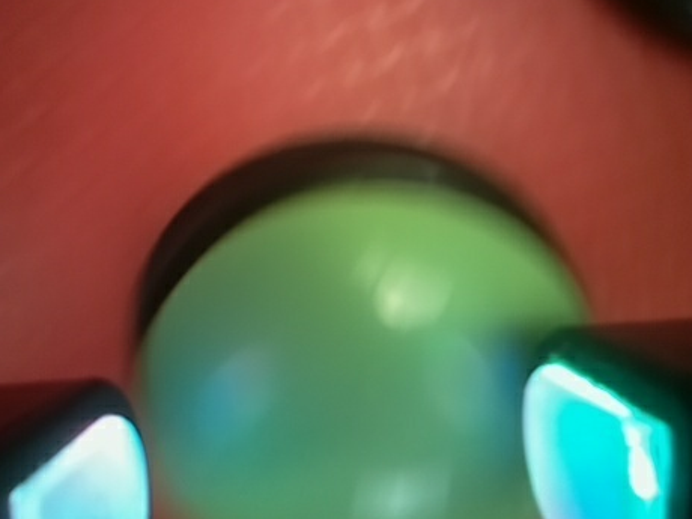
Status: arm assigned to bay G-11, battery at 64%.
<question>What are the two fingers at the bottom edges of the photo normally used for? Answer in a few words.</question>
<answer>gripping and holding objects</answer>
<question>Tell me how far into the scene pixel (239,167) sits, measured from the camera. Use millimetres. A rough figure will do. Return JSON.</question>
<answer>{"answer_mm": 105}</answer>
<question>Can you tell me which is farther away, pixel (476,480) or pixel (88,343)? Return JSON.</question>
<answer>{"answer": "pixel (88,343)"}</answer>
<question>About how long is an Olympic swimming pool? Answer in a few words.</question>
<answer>50 metres</answer>
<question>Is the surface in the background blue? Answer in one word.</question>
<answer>no</answer>
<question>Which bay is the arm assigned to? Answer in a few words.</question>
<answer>bay G-11</answer>
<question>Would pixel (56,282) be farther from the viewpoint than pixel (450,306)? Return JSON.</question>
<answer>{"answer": true}</answer>
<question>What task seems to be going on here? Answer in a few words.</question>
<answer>grasping a round green object</answer>
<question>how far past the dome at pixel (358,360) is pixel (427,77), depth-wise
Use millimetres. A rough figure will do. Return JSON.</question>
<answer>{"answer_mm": 23}</answer>
